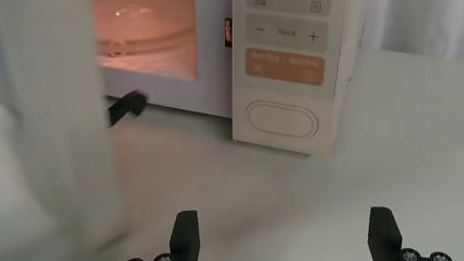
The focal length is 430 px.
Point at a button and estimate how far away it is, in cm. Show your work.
Position in the image: (270, 117)
Edge pixels: (247, 113), (317, 125)
Size in pixels = √((317 − 247)² + (125 − 113)²) = 71 px
True size ≈ 5.6 cm
Depth = focal length × true size / size in pixels = 430 × 5.6 / 71 = 33.9 cm
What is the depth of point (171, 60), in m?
0.41
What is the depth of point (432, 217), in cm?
30.9
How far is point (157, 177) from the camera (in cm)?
33.7
